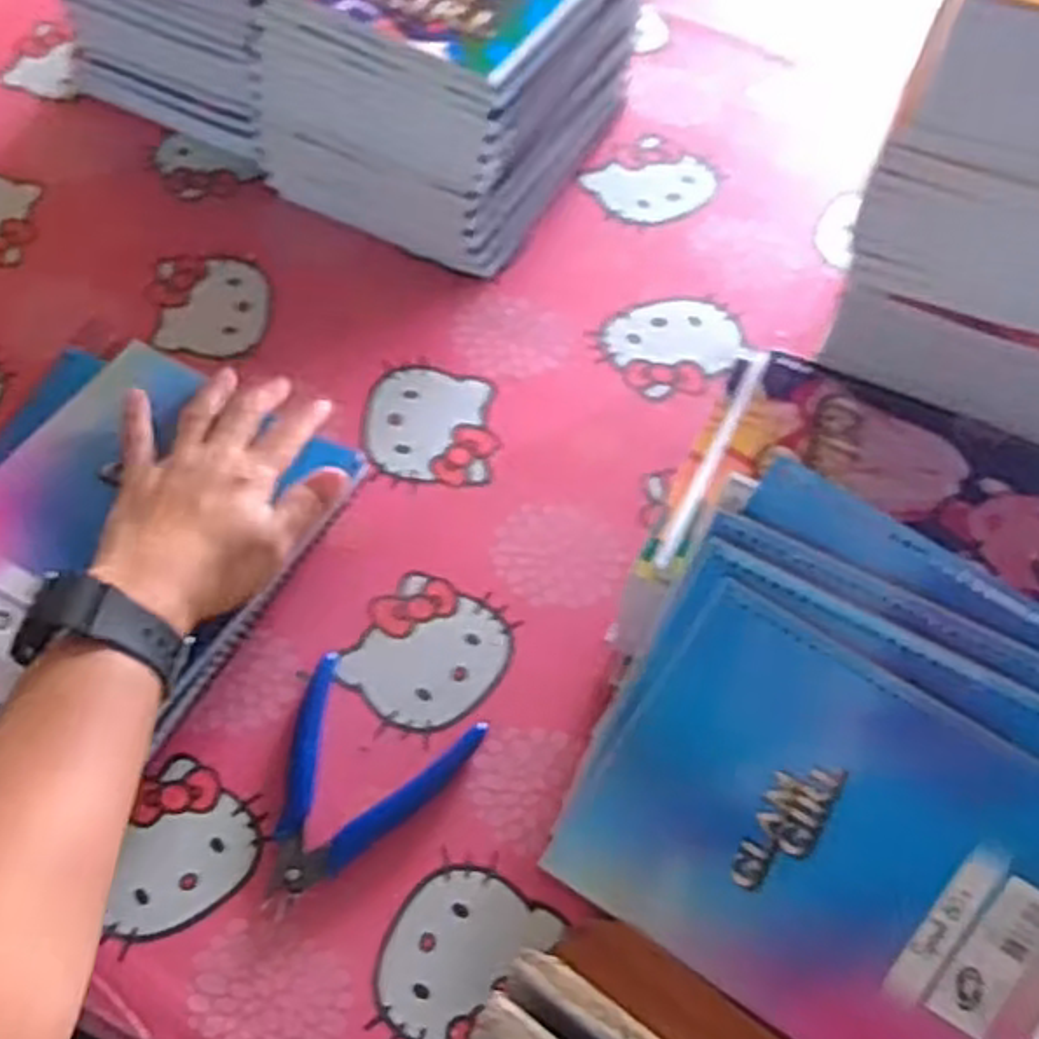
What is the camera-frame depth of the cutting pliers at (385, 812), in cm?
49.2
